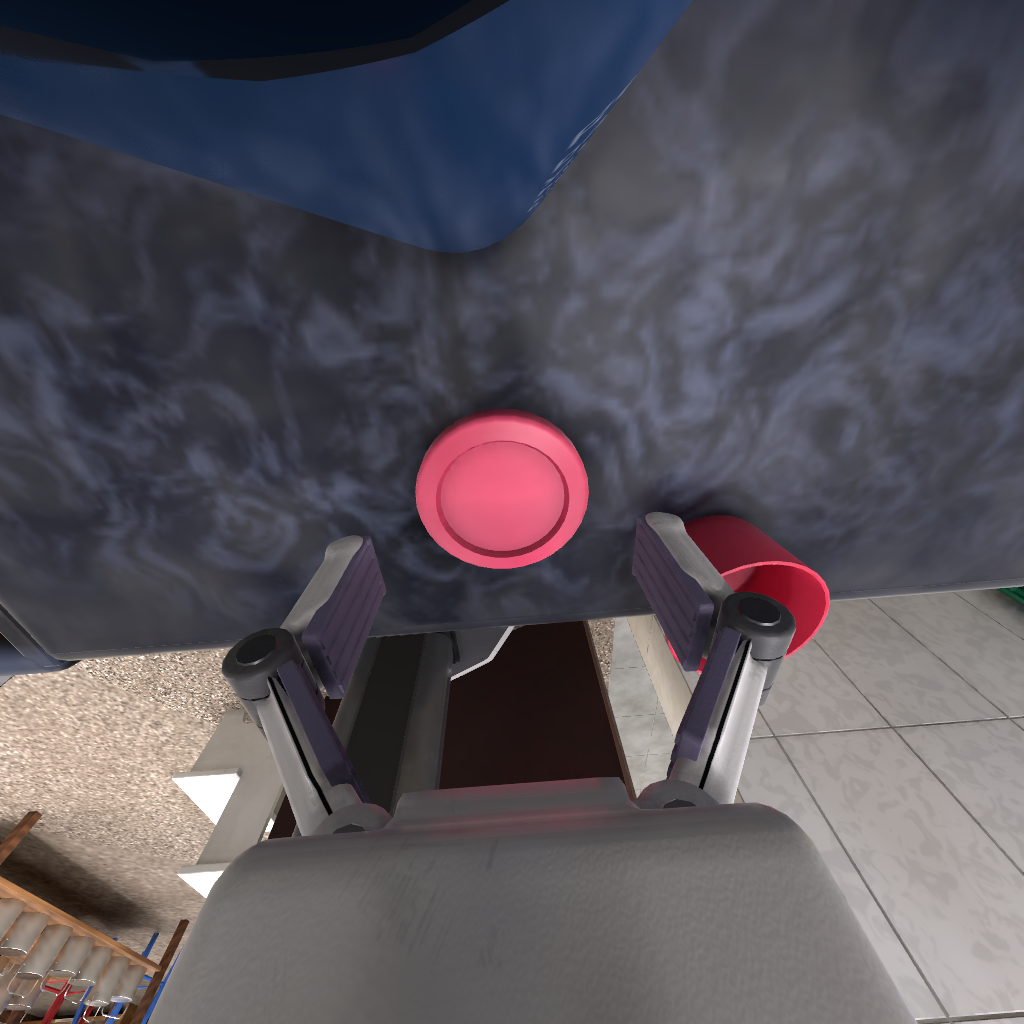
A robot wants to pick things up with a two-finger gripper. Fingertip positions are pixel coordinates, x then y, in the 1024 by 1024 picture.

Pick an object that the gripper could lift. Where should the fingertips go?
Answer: [[398, 494], [603, 487]]

